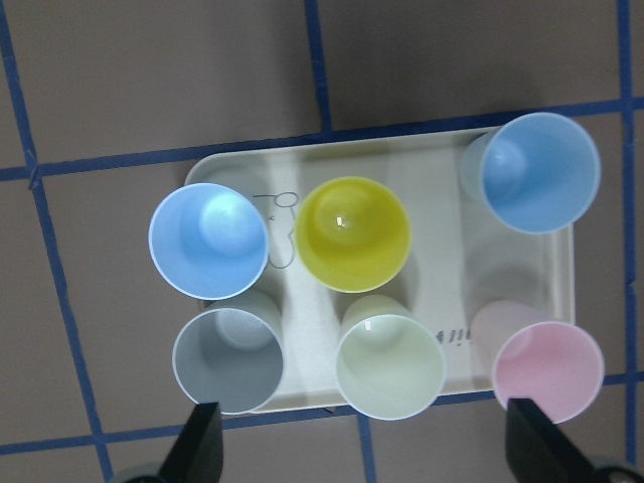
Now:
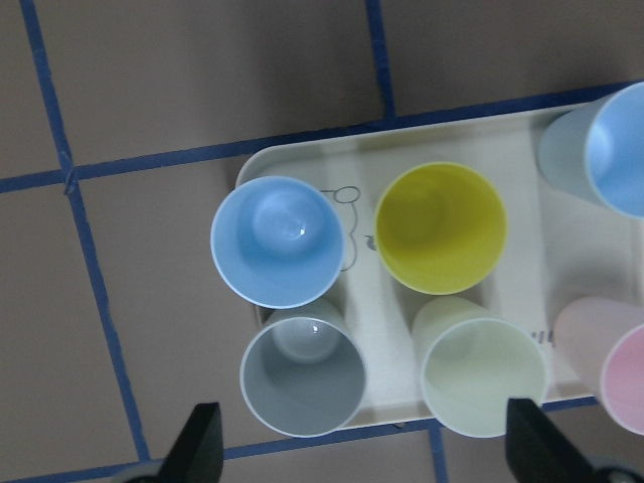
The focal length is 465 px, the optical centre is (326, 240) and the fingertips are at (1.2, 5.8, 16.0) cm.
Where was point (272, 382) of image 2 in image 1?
[209, 366]
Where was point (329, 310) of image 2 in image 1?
[266, 303]
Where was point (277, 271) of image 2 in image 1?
[216, 266]
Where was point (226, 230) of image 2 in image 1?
[167, 229]
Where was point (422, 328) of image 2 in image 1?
[345, 322]
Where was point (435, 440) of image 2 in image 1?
[363, 424]
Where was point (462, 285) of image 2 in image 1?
[372, 285]
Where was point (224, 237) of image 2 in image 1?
[164, 235]
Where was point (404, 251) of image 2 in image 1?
[327, 252]
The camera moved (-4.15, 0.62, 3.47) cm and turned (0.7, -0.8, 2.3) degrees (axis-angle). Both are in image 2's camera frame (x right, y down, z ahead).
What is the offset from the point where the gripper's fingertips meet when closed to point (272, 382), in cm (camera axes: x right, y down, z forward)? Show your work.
In image 1: (209, 366)
Lens distortion: small
Corrected for the turn = (209, 366) rotated by (-0.7, 0.8, -2.3) degrees = (221, 376)
Parallax in x = 221 − 272 = -51 px
Pixels from centre = 221 − 326 = -105 px
Depth = (focal length × move right − pixels from centre × move ahead) ÷ parallax = (465 × (-4.15) − (-105) × 3.47) ÷ (-51) = (-1929.75 − (-364.35)) ÷ (-51) = -1565.4 ÷ (-51) = 30.7 cm
Right of the camera = (x − centre x) × depth ÷ focal length = (272 − 326) × 30.7 ÷ 465 = -3.6 cm
Down from the camera = (y − centre y) × depth ÷ focal length = (382 − 240) × 30.7 ÷ 465 = 9.4 cm
Offset = (right, down, depth) − fingertips = (-3.6, 9.4, 30.7) − (1.2, 5.8, 16.0) = (-4.8, 3.6, 14.7) cm
Between the fingers? no
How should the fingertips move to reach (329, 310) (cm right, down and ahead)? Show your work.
In image 1: (266, 303)
Lens distortion: small
Corrected for the turn = (266, 303) rotated by (-0.7, 0.8, -2.3) degrees = (275, 311)
Parallax in x = 275 − 329 = -54 px
Pixels from centre = 275 − 326 = -51 px
Depth = (focal length × move right − pixels from centre × move ahead) ÷ parallax = (465 × (-4.15) − (-51) × 3.47) ÷ (-54) = (-1929.75 − (-176.97)) ÷ (-54) = -1752.78 ÷ (-54) = 32.5 cm
Right of the camera = (x − centre x) × depth ÷ focal length = (329 − 326) × 32.5 ÷ 465 = 0.2 cm
Down from the camera = (y − centre y) × depth ÷ focal length = (310 − 240) × 32.5 ÷ 465 = 4.9 cm
Offset = (right, down, depth) − fingertips = (0.2, 4.9, 32.5) − (1.2, 5.8, 16.0) = (-1.0, -0.9, 16.5) cm
Between the fingers? no
